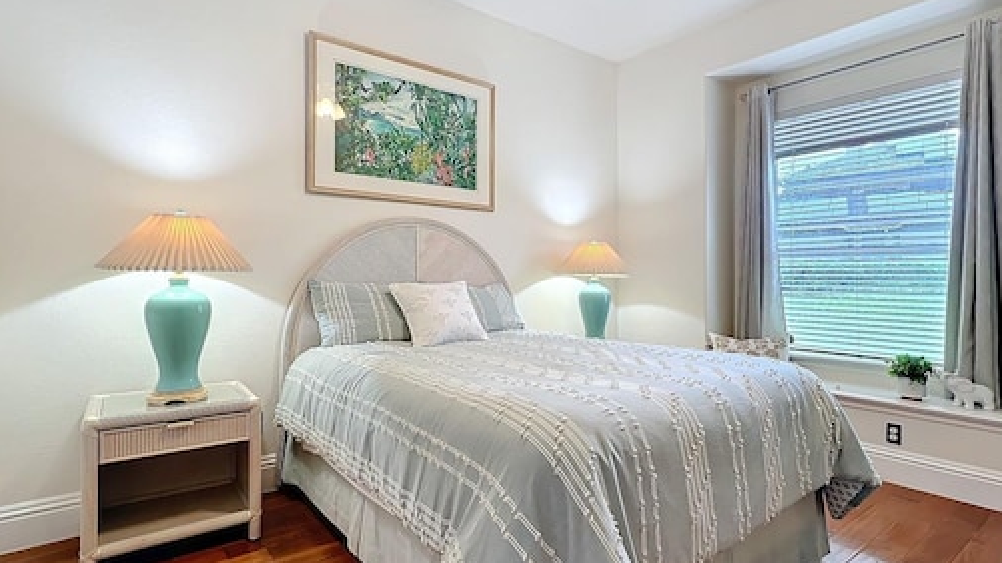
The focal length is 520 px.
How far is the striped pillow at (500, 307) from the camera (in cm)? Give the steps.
Edge pixels: (468, 287), (524, 329)
True span ≈ 42.7 cm
Apparent span = √((524 - 468)² + (329 - 287)²) = 70 px
Depth = focal length · true span / apparent span = 520 · 42.7 / 70 = 317.2 cm
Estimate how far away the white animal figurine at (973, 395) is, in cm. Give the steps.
Edge pixels: (946, 387), (995, 403)
True span ≈ 26.2 cm
Apparent span = √((995 - 946)² + (403 - 387)²) = 52 px
Depth = focal length · true span / apparent span = 520 · 26.2 / 52 = 262.0 cm
